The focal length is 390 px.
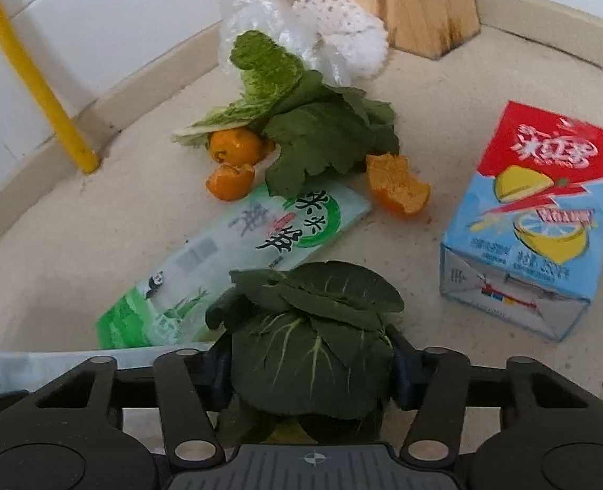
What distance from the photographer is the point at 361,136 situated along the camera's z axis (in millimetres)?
214

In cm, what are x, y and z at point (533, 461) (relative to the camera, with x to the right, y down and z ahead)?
(3.7, 3.5, 4.9)

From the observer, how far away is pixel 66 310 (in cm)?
23.9

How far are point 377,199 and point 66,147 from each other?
289 millimetres

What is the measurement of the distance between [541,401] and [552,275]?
0.215 ft

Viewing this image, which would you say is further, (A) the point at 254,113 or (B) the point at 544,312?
(A) the point at 254,113

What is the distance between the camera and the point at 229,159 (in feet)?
0.86

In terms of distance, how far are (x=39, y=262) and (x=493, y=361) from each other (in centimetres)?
33.4

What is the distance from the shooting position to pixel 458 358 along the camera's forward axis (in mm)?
91

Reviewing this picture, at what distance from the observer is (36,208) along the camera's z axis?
0.34 m

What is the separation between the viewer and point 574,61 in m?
0.25

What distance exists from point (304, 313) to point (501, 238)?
0.269 ft

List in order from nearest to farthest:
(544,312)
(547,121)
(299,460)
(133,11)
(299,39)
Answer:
(299,460)
(544,312)
(547,121)
(299,39)
(133,11)

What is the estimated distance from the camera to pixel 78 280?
0.25 m

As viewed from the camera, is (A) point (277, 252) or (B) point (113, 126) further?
(B) point (113, 126)

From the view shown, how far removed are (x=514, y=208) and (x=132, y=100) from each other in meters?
0.36

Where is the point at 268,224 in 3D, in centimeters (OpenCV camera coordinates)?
(-1.9, -1.2, 22.5)

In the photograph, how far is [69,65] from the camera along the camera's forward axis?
30.8 cm

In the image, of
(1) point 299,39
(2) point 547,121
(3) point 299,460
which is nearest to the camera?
(3) point 299,460

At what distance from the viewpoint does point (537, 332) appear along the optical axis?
5.81 inches

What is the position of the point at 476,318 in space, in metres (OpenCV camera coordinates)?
(0.078, 0.033, 0.162)

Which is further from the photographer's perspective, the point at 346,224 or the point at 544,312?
the point at 346,224

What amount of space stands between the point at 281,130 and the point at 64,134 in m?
0.23
